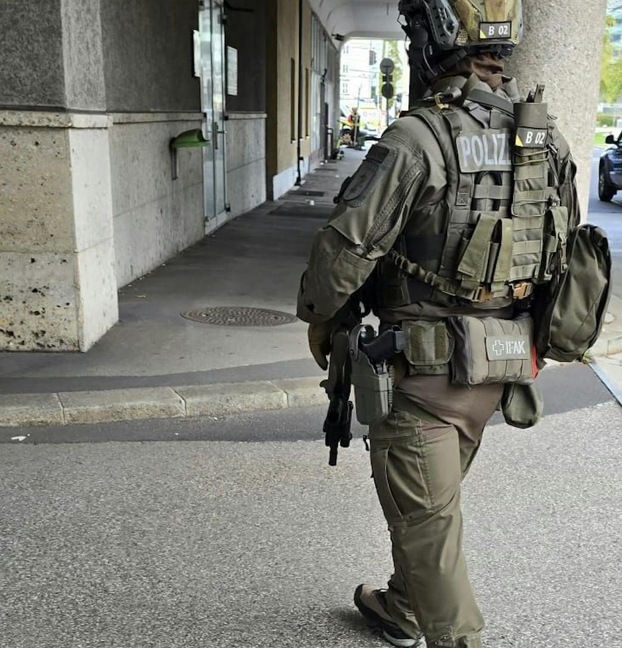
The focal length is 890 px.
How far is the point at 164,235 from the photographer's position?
33.1 feet

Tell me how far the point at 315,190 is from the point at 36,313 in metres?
15.4

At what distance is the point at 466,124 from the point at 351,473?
8.15 ft

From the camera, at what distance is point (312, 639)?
313 centimetres

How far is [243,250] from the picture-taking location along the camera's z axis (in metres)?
11.2

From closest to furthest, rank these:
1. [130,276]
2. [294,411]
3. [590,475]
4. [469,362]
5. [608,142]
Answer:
[469,362] → [590,475] → [294,411] → [130,276] → [608,142]

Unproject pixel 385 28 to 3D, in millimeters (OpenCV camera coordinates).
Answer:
(3742, -14861, 44558)

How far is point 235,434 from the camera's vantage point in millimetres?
5114

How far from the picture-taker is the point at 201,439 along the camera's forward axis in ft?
16.6

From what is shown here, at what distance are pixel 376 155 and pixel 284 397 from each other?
130 inches

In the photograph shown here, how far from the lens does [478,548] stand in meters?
3.77

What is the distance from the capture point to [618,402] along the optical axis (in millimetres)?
5742

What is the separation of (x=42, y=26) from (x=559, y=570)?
14.9ft

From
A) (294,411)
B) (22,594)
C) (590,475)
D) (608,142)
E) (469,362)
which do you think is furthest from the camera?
(608,142)

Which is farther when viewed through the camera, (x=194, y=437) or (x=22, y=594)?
(x=194, y=437)

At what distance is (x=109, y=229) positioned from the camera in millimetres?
6711

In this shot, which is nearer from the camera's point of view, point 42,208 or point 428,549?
point 428,549

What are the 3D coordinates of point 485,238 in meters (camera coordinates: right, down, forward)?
(0.48, -0.24, 2.45)

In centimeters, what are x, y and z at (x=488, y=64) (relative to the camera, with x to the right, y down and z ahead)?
(53, -77, 261)

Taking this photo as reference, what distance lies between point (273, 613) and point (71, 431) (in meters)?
2.25

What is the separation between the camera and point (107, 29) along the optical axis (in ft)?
25.7

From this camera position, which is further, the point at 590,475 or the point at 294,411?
the point at 294,411

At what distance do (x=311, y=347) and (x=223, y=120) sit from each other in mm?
11068
